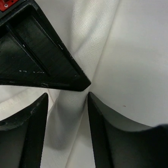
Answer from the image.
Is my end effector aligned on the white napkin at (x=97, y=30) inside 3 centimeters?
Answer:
Nope.
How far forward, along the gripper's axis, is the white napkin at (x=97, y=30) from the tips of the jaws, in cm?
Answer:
Approximately 4.0 centimeters.
